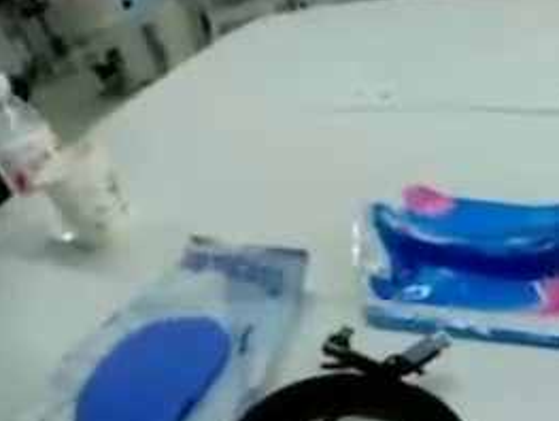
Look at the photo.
| range to the surface at (x=251, y=334) | 24.1 cm |
| larger camera distance the surface at (x=428, y=383) or the surface at (x=18, y=66) | the surface at (x=18, y=66) |
| the surface at (x=128, y=69) observed depth | 385.9 cm |
| range to the surface at (x=24, y=313) | 33.8 cm |
| farther one between the surface at (x=26, y=309) and the surface at (x=43, y=41) | the surface at (x=43, y=41) |
